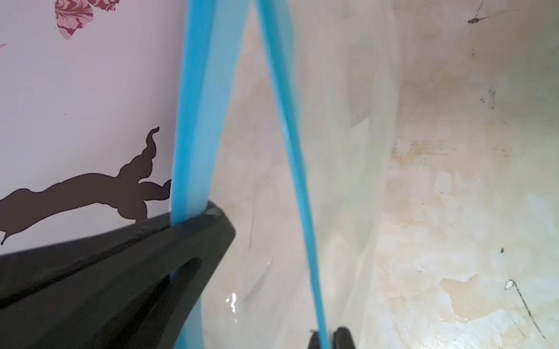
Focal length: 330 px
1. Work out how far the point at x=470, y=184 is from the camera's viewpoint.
It's roughly 22.1 centimetres from the lens.
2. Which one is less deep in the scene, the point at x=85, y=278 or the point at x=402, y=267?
The nearer one is the point at x=85, y=278.
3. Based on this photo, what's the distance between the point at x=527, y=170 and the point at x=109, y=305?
I'd say 23.0 centimetres.
